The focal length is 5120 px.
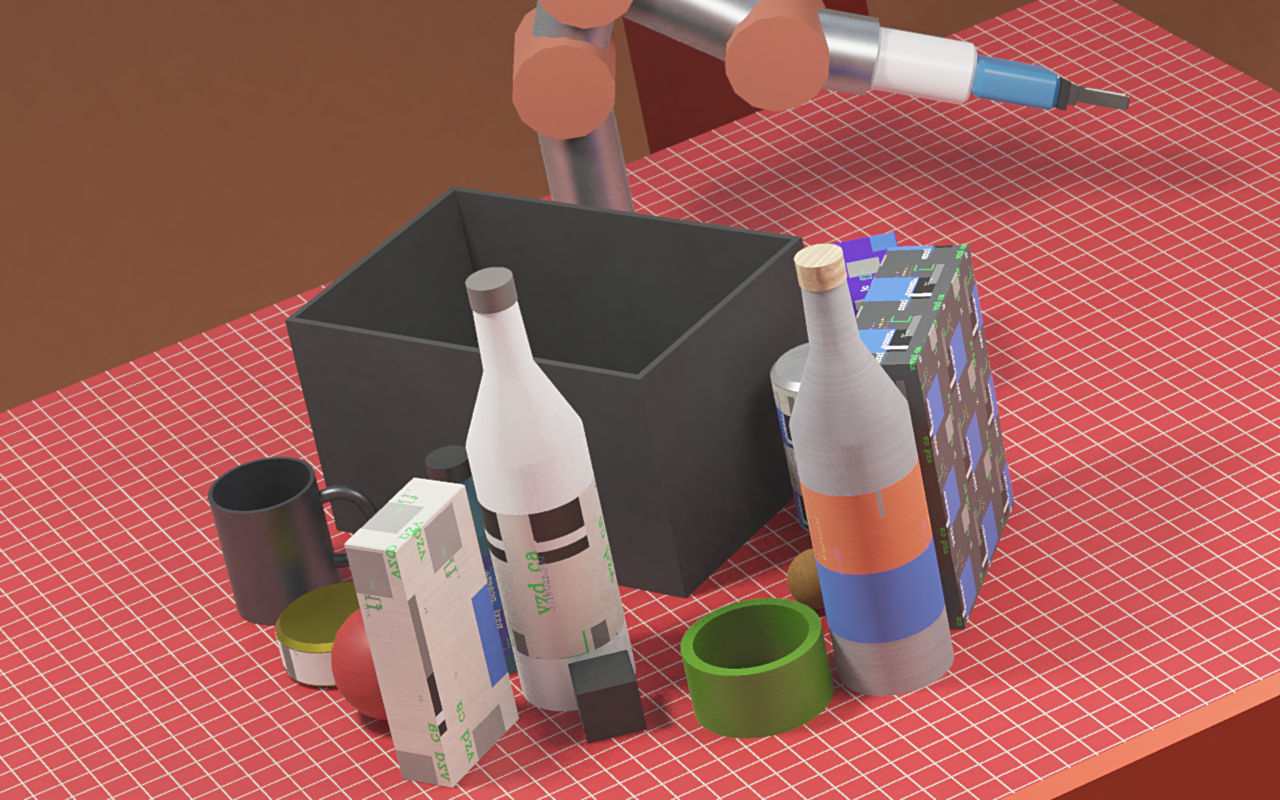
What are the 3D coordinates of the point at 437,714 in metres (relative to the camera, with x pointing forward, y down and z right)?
(3.249, 0.200, -0.129)

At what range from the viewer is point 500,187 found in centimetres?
572.1

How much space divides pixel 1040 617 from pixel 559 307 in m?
0.50

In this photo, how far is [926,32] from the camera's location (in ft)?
19.25

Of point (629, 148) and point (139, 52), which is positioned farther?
point (139, 52)

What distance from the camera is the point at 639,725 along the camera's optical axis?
129.47 inches

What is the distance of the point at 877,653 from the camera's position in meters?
3.26

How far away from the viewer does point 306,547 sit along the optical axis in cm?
347.6

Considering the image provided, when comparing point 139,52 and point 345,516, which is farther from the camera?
point 139,52

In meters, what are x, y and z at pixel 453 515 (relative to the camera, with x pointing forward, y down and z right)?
(3.240, 0.073, -0.118)

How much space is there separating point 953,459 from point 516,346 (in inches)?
11.83

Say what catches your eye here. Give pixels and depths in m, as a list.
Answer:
- box (432, 631): 3.234 m

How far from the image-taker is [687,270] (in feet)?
11.65

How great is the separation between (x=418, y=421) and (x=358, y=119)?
97.97 inches

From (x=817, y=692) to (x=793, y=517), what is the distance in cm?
25.3

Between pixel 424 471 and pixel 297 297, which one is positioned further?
pixel 297 297

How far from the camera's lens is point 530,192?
224.24 inches

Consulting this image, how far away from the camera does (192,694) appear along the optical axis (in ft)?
11.27
